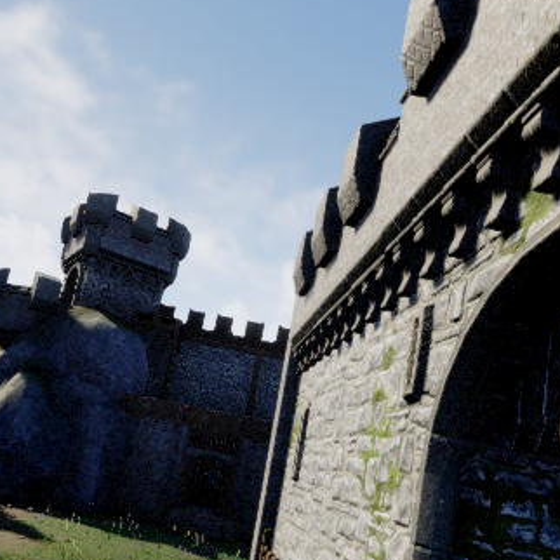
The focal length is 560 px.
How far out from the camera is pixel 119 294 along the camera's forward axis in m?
32.6

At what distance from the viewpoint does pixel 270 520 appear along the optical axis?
1854 centimetres

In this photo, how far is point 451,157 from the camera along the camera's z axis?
8.60 metres

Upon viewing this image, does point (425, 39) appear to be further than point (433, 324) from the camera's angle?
Yes

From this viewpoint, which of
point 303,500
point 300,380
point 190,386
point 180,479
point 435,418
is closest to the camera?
point 435,418

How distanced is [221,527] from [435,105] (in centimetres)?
1989

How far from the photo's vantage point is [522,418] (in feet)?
23.9

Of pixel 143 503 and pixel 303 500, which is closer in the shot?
pixel 303 500

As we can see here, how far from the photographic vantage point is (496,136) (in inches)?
296

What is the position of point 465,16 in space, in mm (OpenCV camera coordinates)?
(2583, -3756, 9532)

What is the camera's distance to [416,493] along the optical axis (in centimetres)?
746

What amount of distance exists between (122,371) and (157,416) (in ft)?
10.1

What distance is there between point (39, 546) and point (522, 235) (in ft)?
49.6

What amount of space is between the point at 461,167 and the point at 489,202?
633 millimetres

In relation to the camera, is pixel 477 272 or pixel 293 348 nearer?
pixel 477 272

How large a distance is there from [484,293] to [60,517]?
1911 cm

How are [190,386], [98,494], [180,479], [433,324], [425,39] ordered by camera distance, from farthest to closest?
[190,386], [180,479], [98,494], [425,39], [433,324]

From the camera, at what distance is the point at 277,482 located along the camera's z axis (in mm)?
18983

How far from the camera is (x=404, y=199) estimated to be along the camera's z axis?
1046 cm

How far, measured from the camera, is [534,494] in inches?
300

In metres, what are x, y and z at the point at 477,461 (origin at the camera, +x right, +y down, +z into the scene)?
(2.53, 2.44, 7.61)

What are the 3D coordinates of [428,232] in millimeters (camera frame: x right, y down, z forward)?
(2230, -652, 9519)

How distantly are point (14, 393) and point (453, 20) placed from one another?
73.7 ft
